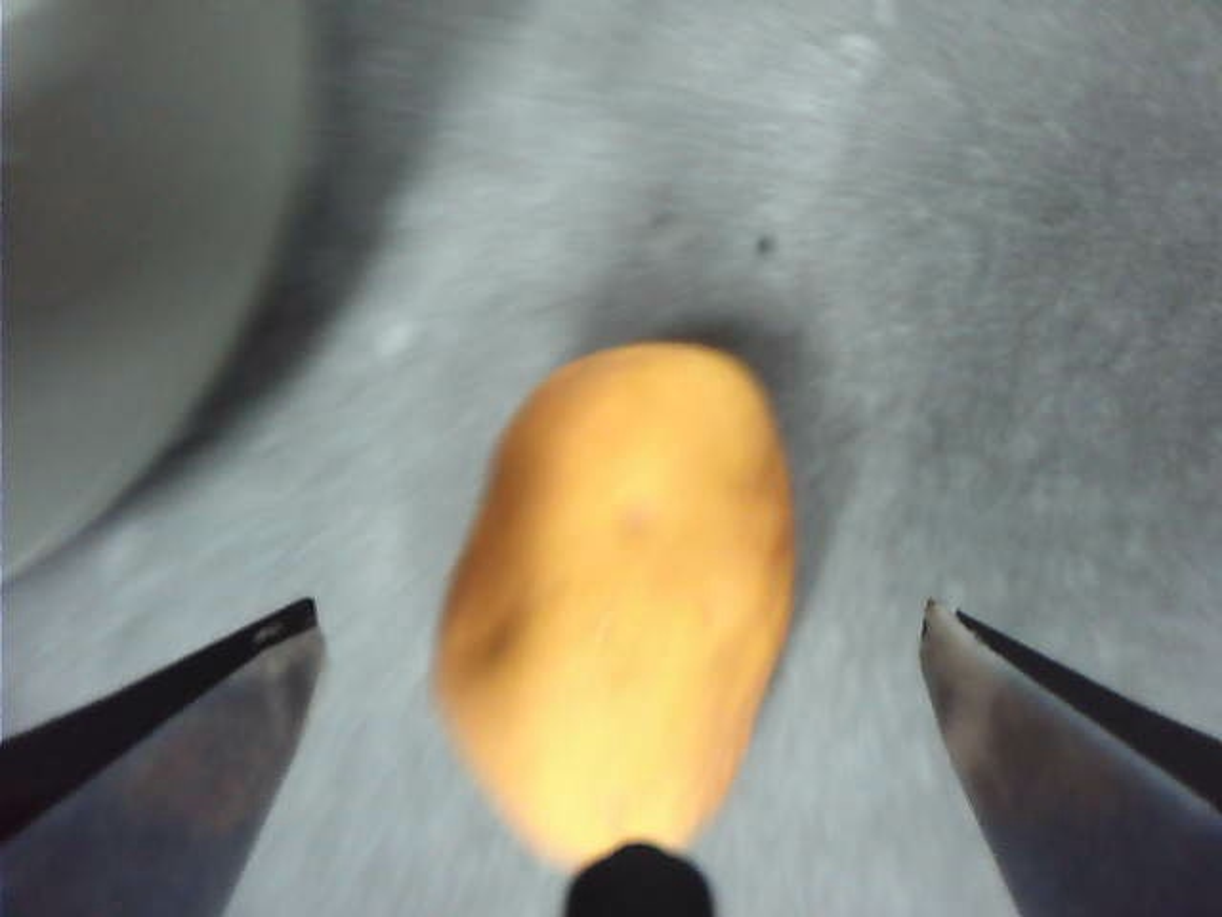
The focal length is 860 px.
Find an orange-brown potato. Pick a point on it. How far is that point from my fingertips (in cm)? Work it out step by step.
Where the fingertips would meet: pixel (625, 622), depth: about 13.4 cm
Orange-brown potato: pixel (621, 583), depth: about 13.4 cm
Ahead = object depth - fingertip depth = 13.4 - 13.4 = 0.0 cm
Right of the fingertips: about -0.1 cm
Down from the fingertips: about -0.6 cm
Total distance = sqrt(ahead^2 + right^2 + down^2) = sqrt(0.0^2 + (-0.1)^2 + (-0.6)^2) = 0.6 cm
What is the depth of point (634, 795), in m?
0.132
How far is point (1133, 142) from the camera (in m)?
0.184
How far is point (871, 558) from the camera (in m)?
0.186
